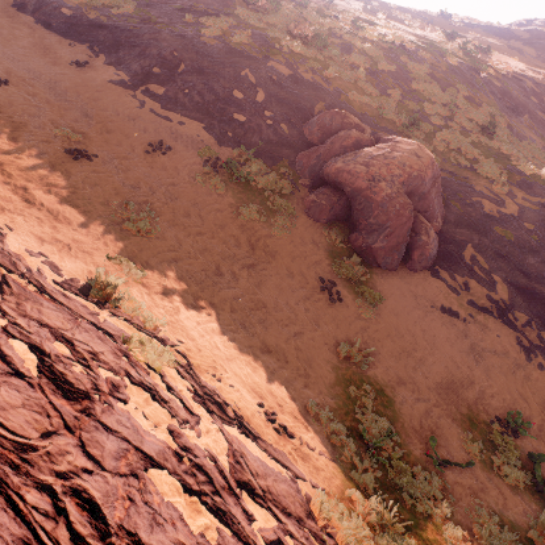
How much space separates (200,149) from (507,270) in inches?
379

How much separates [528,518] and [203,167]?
9792mm

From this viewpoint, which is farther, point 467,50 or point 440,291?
point 467,50

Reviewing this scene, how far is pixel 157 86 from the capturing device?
13446 millimetres

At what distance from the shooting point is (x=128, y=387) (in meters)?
3.90

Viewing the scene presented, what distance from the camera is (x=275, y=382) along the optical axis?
6892mm

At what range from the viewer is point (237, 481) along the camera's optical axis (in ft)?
13.0

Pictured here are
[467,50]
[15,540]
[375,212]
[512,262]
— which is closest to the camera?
[15,540]

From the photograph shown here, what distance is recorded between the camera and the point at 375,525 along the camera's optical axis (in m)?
5.51

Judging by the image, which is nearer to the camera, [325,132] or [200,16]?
[325,132]

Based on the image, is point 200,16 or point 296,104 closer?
point 296,104

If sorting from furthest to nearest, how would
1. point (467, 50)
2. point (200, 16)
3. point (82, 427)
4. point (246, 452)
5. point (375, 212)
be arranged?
point (467, 50) → point (200, 16) → point (375, 212) → point (246, 452) → point (82, 427)

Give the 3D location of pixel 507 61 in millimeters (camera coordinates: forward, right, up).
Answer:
(25240, 14059, 12830)

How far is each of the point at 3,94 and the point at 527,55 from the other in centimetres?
3178

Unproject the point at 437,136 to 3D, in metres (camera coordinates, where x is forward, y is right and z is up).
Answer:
(16.15, 6.25, 5.28)

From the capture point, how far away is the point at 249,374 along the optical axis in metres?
6.57

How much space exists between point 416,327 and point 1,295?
29.6ft

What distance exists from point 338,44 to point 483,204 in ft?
33.0

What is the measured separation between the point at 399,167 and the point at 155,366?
30.3ft

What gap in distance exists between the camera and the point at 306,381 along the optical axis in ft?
24.4

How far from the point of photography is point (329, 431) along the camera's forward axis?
665 centimetres

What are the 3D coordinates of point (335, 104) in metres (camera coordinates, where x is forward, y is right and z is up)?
(14.95, 2.25, 6.17)

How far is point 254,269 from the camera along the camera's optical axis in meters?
9.49
